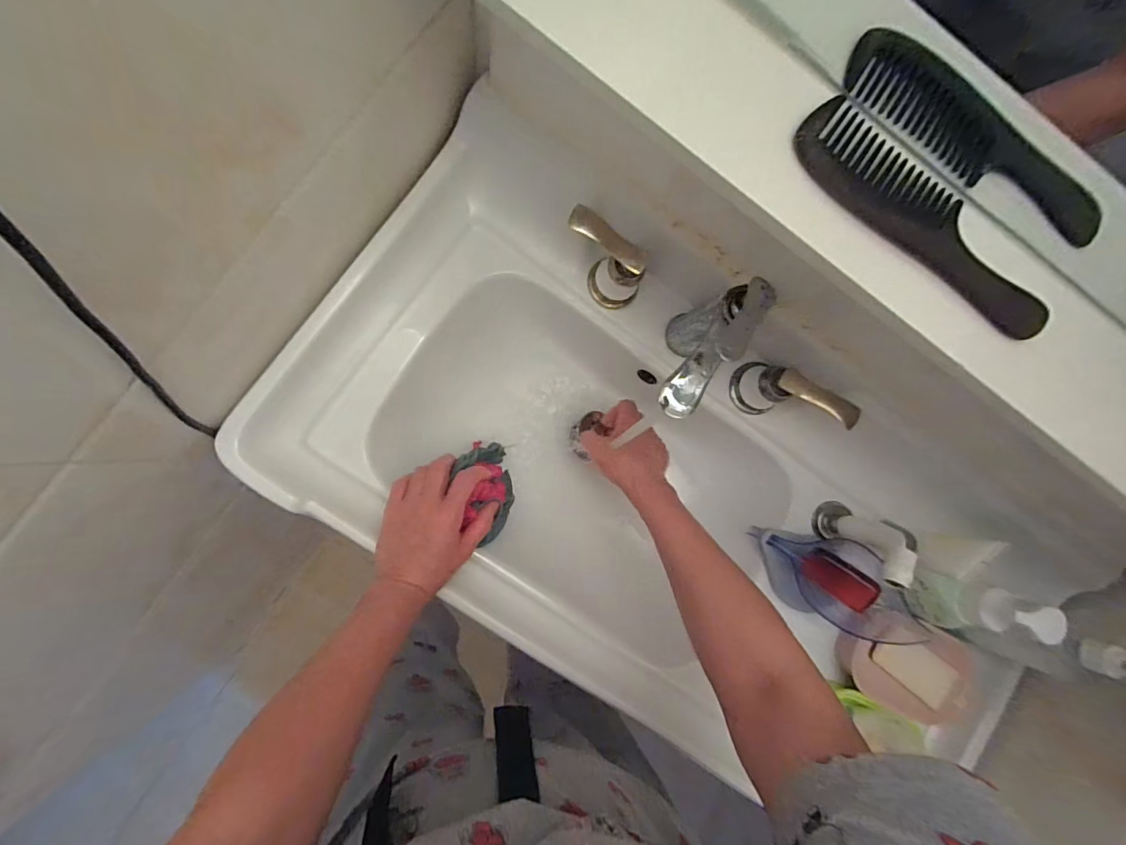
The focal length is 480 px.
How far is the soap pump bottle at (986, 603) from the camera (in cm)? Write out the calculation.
Opposite edges: (904, 591), (1067, 635)
Actual size ~ 17.5 cm
Apparent size = sqrt((1067 - 904)**2 + (635 - 591)**2) = 169 px
Depth = focal length * actual size / apparent size = 480 * 17.5 / 169 = 49.7 cm
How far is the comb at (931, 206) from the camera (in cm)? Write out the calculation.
Opposite edges: (805, 119), (1043, 328)
Actual size ~ 19.3 cm
Apparent size = sqrt((1043 - 805)**2 + (328 - 119)**2) = 317 px
Depth = focal length * actual size / apparent size = 480 * 19.3 / 317 = 29.2 cm
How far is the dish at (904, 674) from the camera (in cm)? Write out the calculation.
Opposite edges: (837, 642), (968, 700)
Actual size ~ 17.1 cm
Apparent size = sqrt((968 - 837)**2 + (700 - 642)**2) = 143 px
Depth = focal length * actual size / apparent size = 480 * 17.1 / 143 = 57.4 cm
